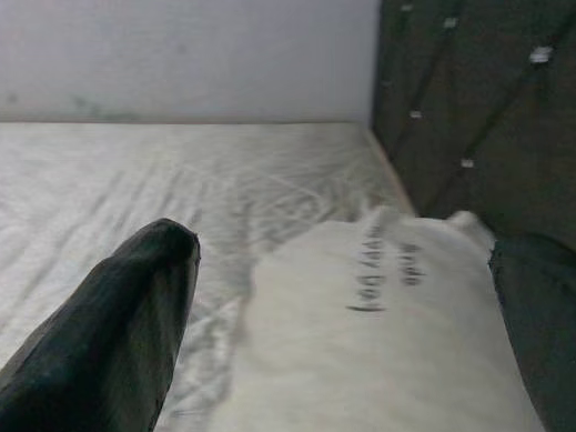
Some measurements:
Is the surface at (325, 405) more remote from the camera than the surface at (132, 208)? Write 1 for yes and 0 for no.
0
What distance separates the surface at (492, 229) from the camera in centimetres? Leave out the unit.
58.0
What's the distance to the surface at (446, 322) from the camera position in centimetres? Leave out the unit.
39.3
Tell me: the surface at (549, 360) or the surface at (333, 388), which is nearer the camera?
surface at (549, 360)
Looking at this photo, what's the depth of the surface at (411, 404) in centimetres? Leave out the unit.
32.4
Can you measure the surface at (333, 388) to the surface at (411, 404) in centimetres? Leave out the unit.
6.1
